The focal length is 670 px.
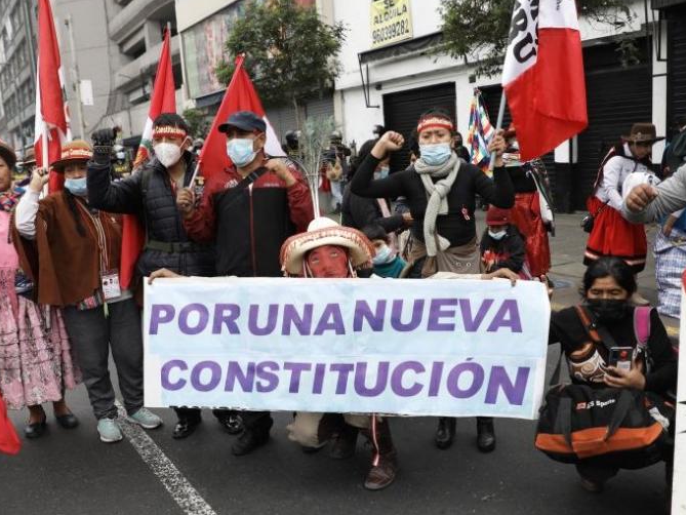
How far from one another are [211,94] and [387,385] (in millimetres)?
25536

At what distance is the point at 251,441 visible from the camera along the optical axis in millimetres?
4053

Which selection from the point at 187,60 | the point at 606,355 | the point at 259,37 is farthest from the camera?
the point at 187,60

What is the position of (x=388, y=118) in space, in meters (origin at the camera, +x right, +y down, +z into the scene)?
(1.22, -3.74, 18.06)

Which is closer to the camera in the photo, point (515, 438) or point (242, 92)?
point (515, 438)

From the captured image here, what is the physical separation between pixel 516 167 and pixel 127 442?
143 inches

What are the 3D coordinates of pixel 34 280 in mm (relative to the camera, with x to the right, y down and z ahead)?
(-1910, 143, 4191)

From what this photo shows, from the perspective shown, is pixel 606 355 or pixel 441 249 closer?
pixel 606 355

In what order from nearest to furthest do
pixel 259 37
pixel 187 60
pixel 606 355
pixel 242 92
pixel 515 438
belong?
pixel 606 355
pixel 515 438
pixel 242 92
pixel 259 37
pixel 187 60

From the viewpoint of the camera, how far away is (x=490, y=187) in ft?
13.6

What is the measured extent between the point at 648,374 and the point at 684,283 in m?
0.54

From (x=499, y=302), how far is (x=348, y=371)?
0.84 metres

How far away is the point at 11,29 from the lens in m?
75.4

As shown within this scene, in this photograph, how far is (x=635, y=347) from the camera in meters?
3.11

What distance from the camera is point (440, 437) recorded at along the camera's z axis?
395 cm

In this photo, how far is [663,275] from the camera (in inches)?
238

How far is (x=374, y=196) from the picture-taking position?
4.44 m

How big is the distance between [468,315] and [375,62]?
15247 mm

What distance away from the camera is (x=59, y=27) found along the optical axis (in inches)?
2139

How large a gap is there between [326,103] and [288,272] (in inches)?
692

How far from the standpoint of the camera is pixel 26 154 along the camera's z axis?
43.8 feet

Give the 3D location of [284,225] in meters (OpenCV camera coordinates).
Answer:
(-0.36, -0.20, 4.11)
